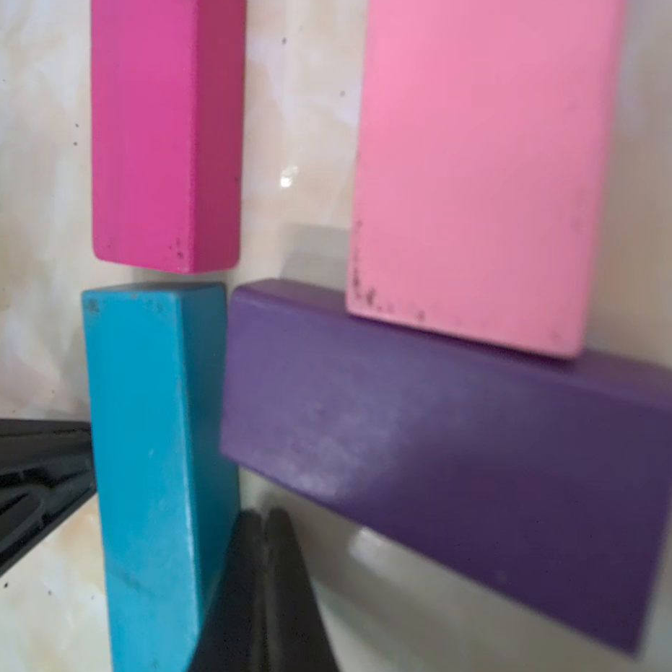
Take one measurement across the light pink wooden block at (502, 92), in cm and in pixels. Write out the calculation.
Real span ≈ 2.9 cm
Edge pixels: (365, 75), (612, 106)
Span in the image = √((612 - 365)² + (106 - 75)²) = 249 px
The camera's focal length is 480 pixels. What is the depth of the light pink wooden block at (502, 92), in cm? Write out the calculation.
Distance from the camera = focal length · real span / span in the image = 480 · 2.9 / 249 = 5.6 cm
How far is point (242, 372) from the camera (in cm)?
8.0
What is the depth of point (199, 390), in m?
0.089
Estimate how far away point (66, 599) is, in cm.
14.4
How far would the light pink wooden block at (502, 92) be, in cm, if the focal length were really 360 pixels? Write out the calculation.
Distance from the camera = focal length · real span / span in the image = 360 · 2.9 / 249 = 4.2 cm
